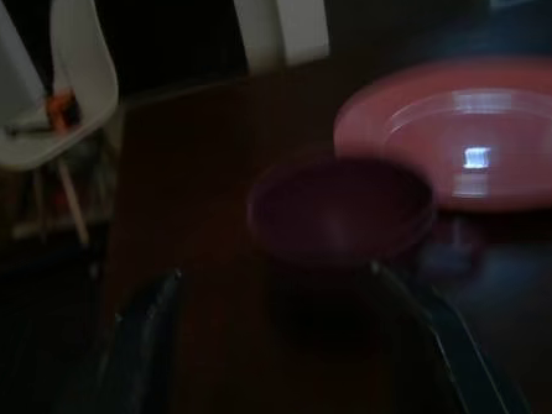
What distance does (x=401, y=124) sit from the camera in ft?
1.457

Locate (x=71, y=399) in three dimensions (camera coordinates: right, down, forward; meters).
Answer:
(-0.028, 0.026, 0.065)

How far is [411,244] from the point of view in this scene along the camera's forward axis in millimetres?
249

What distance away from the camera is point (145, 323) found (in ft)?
0.254

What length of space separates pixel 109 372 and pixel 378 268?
6.2 centimetres

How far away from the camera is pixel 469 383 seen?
2.80 inches

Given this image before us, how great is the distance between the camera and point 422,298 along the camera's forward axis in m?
0.088

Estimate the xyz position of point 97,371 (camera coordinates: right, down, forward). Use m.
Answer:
(-0.026, 0.024, 0.069)

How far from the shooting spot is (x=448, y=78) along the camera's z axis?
461mm

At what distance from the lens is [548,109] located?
40.6 cm

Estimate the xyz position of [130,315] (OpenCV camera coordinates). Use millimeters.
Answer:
(-24, 18, 81)

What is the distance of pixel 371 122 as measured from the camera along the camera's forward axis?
44.0 cm

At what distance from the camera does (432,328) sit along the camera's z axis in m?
0.080
